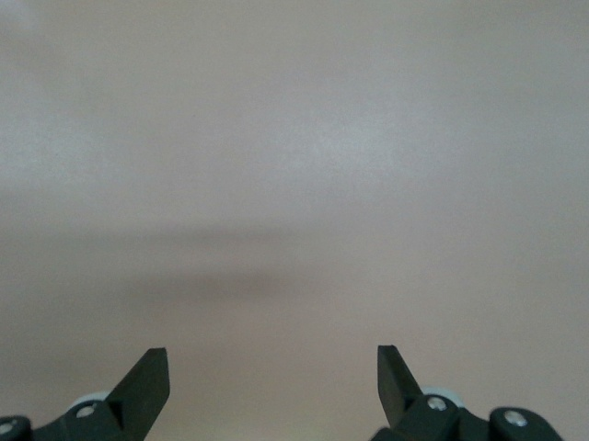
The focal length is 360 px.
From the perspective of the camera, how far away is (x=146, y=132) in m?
0.604

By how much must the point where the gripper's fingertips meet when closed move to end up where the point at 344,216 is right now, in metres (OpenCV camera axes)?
(0.094, -0.070, 0.459)

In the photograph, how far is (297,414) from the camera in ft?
2.206

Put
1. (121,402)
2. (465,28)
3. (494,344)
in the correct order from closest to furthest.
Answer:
(121,402) < (465,28) < (494,344)

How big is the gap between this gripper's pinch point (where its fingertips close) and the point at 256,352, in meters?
0.529

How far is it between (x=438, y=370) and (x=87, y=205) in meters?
0.703

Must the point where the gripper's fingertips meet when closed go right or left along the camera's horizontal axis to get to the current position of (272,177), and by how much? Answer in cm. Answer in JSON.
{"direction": "left", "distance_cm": 3.0}

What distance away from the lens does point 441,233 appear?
625 millimetres

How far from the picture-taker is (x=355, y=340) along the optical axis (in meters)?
0.652

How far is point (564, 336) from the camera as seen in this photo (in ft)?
2.131

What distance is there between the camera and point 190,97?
0.596m

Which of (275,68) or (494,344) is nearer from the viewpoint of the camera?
(275,68)

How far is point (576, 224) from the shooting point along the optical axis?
0.620 meters

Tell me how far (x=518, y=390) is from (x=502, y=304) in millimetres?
176

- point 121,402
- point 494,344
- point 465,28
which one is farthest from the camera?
point 494,344

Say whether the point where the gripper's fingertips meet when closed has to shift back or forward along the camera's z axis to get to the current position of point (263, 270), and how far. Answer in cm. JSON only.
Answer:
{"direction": "forward", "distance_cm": 47.3}

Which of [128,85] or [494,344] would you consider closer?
[128,85]

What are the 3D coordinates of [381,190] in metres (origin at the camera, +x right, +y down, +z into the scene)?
(0.146, -0.054, 0.616)

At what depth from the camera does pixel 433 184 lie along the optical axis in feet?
2.014

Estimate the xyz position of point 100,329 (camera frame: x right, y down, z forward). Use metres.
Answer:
(-0.361, 0.198, 0.651)

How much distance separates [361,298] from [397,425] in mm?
568

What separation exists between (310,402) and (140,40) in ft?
2.324

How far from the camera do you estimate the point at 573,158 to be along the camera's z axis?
0.605m

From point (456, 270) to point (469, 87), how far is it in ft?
1.033

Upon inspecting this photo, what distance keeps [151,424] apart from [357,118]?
1.806 feet

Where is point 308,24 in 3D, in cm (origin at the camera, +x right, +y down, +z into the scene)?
(2.0, -32.4, 58.0)

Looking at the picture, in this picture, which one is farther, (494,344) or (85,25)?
(494,344)
